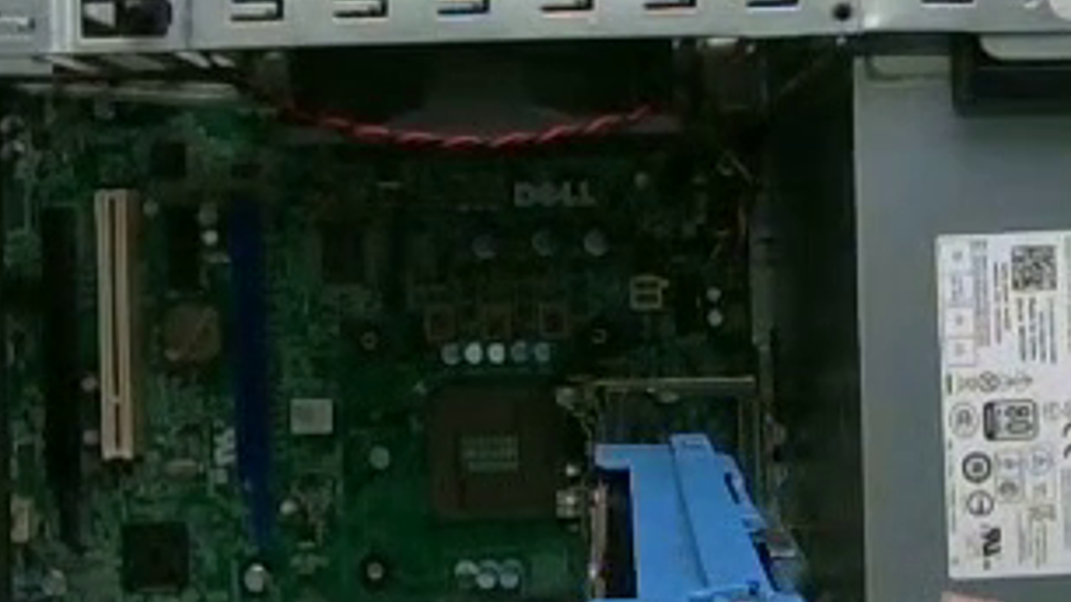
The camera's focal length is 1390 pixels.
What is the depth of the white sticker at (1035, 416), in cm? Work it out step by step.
True size ≈ 7.7 cm
Edges: (1029, 232), (1042, 575)
Apparent size = √((1042 − 1029)² + (575 − 232)²) = 343 px
Depth = focal length × true size ÷ apparent size = 1390 × 7.7 ÷ 343 = 31.2 cm
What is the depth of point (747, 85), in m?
0.429
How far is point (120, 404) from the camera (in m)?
0.436
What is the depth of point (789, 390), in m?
0.422
